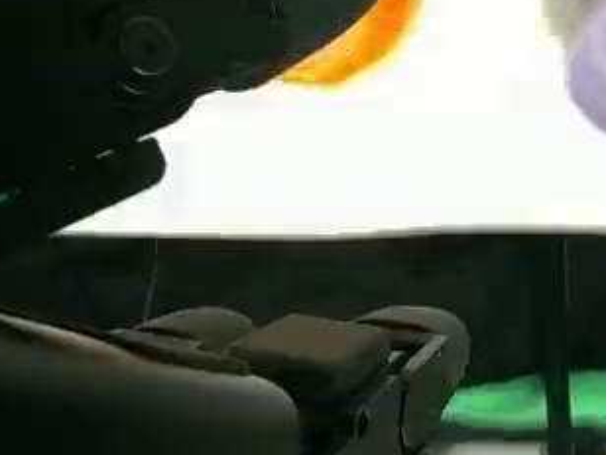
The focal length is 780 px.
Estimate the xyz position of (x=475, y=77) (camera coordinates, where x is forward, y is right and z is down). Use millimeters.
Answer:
(308, 69, -60)

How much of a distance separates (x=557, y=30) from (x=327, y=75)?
83 millimetres

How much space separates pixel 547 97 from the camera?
0.324 m

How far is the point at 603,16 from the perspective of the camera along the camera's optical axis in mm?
209

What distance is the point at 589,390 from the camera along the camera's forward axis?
82.3 centimetres

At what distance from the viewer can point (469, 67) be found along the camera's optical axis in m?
0.301

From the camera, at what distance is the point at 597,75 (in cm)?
26.0

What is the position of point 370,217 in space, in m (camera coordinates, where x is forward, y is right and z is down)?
(0.507, 0.045, -0.007)

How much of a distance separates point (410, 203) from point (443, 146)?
9.6 centimetres

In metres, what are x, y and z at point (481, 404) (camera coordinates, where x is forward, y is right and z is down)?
(0.824, 0.190, 0.189)

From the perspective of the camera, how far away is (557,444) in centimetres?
76.5

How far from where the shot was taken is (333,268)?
78.3cm

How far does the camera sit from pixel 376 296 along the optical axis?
2.575 ft

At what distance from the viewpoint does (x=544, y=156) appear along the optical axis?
0.390 metres
